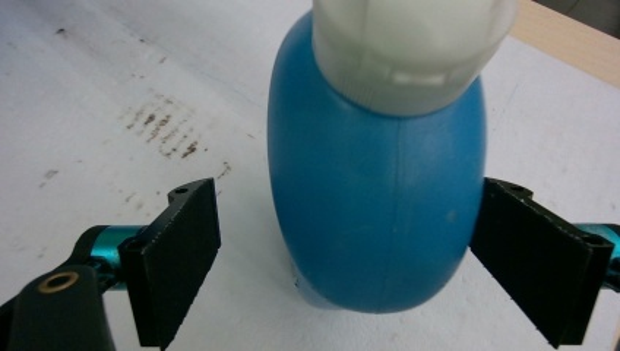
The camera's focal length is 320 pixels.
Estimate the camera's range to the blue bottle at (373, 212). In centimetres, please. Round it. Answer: 10 cm
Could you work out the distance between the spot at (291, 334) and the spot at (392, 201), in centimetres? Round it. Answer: 16 cm
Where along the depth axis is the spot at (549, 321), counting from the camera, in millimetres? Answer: 72 mm
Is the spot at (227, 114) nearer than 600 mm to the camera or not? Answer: yes
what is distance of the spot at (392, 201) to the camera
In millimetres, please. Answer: 80 mm
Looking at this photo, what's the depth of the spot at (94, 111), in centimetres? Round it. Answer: 26 cm
